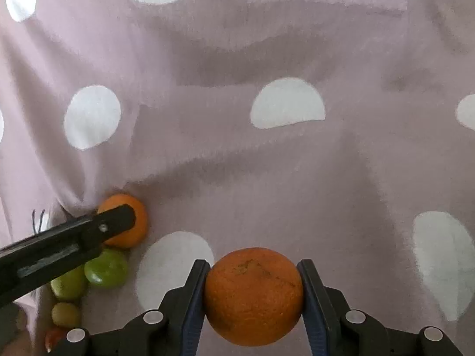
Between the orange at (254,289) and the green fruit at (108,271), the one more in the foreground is the orange.
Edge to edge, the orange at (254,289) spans 0.038 metres.
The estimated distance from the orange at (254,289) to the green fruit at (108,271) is 0.137 metres.
